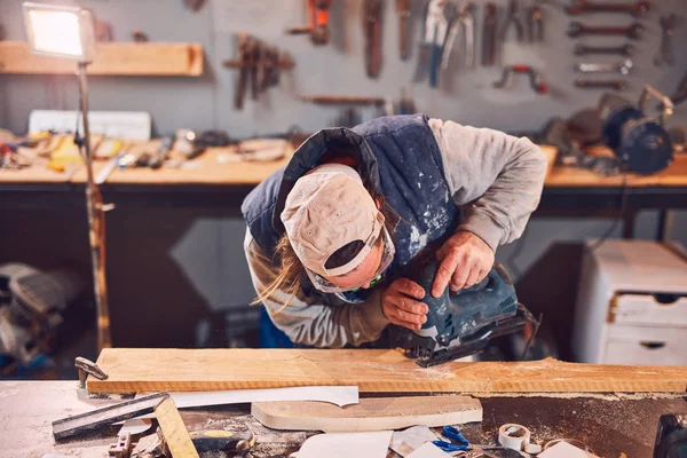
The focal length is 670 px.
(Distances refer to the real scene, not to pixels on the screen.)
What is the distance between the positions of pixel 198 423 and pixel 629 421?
3.05 feet

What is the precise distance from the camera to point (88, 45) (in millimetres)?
2301

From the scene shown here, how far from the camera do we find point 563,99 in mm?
3527

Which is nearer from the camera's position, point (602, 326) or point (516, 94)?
point (602, 326)

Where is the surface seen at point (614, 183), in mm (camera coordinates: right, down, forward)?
(1196, -200, 2951)

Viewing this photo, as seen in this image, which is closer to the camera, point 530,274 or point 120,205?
point 120,205

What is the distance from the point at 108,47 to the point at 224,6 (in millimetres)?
614

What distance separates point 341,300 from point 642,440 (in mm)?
829

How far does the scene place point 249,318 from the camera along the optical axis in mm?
3777

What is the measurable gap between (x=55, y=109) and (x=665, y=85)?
321cm

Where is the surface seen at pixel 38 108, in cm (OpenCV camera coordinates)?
(-161, -64, 352)

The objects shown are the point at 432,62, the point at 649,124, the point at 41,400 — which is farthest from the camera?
the point at 432,62

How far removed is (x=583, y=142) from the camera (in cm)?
338

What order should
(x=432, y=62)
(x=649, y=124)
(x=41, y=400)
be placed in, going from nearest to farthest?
(x=41, y=400) → (x=649, y=124) → (x=432, y=62)

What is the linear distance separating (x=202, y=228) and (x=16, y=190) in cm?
103

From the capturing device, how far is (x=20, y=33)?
342 centimetres

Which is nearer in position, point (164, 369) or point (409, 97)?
point (164, 369)

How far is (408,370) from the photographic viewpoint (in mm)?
1585

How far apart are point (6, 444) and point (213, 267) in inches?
95.3

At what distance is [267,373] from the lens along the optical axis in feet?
5.08

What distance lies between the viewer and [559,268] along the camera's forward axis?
3.78 metres

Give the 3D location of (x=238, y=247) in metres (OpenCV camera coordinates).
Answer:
(-0.58, 0.10, 3.71)

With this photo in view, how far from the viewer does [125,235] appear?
3.69 meters
